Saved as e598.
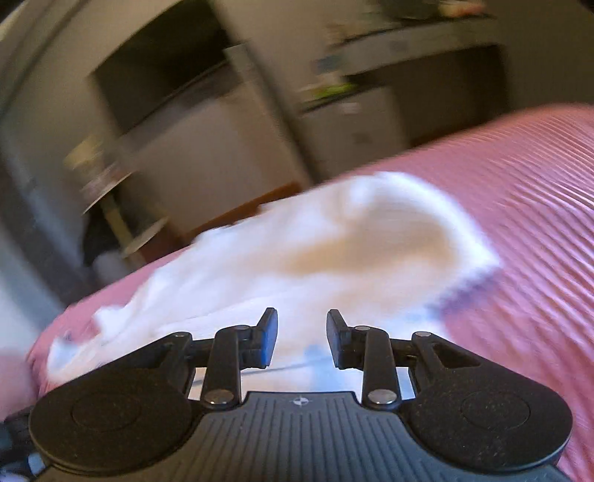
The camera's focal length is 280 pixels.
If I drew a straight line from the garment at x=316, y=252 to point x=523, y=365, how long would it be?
226 millimeters

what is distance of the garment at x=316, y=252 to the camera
297 millimeters

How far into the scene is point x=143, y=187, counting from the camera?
1678 millimeters

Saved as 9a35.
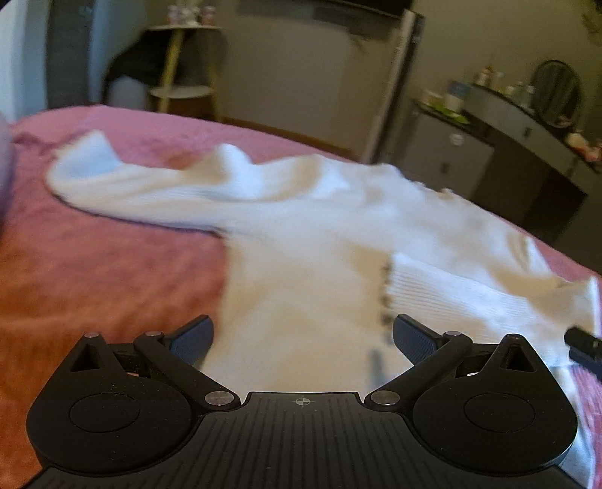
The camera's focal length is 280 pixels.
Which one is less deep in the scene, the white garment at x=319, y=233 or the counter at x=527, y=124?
the white garment

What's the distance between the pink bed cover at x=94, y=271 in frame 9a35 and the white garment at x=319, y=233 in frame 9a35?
202 millimeters

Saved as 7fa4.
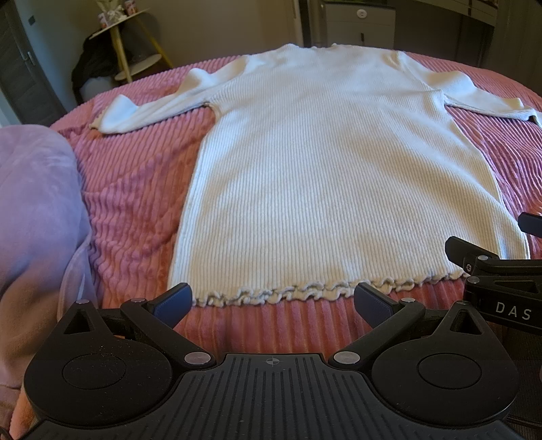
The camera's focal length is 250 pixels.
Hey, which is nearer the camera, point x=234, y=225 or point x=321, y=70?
point x=234, y=225

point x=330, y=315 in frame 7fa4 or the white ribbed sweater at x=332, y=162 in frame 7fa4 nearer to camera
point x=330, y=315 in frame 7fa4

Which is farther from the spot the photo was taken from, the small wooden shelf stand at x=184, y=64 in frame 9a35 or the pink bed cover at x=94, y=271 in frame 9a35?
the small wooden shelf stand

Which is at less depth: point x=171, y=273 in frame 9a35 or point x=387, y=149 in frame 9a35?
point x=171, y=273 in frame 9a35

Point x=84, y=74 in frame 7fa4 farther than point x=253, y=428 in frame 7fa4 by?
1119 millimeters

